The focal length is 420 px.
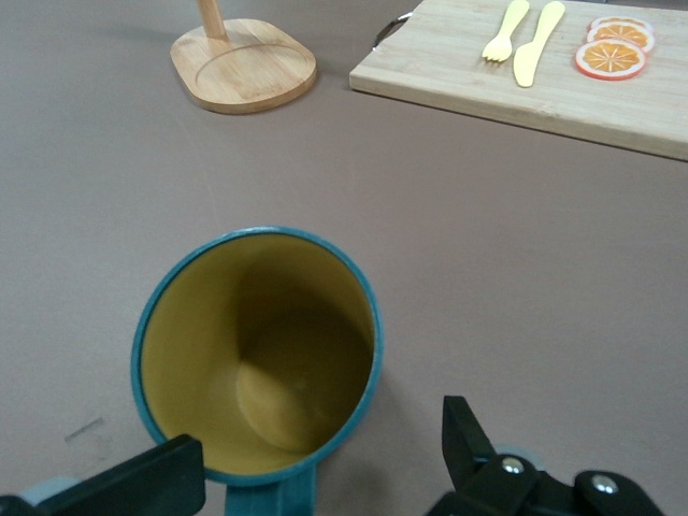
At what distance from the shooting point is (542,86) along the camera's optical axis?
367 millimetres

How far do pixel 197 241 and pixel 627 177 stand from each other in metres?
0.324

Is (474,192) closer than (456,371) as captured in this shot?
No

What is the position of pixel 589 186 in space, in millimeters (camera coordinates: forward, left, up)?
(308, -180, 57)

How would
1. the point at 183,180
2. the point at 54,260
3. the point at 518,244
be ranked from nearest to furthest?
the point at 518,244, the point at 54,260, the point at 183,180

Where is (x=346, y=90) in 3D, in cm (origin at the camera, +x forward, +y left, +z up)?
(41.9, 0.1, 17.3)

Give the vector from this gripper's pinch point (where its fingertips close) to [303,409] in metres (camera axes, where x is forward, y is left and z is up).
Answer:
(0.054, 0.013, -0.015)

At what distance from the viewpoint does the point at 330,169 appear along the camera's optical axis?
34.3cm

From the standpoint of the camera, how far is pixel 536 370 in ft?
0.734

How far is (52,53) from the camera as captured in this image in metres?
0.534

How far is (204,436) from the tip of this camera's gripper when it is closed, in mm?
48

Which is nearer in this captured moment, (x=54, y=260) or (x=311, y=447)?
(x=311, y=447)

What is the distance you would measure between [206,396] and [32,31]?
669 millimetres

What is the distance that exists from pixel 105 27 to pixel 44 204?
37.4 cm

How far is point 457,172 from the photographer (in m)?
0.329

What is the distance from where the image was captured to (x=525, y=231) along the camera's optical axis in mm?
285

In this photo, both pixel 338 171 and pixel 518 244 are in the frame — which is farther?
pixel 338 171

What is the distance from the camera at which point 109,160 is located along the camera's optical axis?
377 mm

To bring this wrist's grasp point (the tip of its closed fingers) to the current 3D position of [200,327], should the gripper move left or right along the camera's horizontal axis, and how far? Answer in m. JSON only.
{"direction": "left", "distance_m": 0.056}

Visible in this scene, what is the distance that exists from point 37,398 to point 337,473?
7.00 inches

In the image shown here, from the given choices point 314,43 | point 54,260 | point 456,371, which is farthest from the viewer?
point 314,43

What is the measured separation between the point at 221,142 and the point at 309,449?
11.19 inches

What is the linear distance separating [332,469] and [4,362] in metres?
0.212

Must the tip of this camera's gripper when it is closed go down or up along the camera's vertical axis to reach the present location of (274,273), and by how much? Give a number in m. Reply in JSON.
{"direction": "up", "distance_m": 0.057}

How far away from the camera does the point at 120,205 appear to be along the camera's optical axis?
33.6 centimetres

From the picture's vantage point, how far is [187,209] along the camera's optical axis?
32.6 cm

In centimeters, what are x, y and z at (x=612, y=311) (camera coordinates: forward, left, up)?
(24.2, -15.5, -2.8)
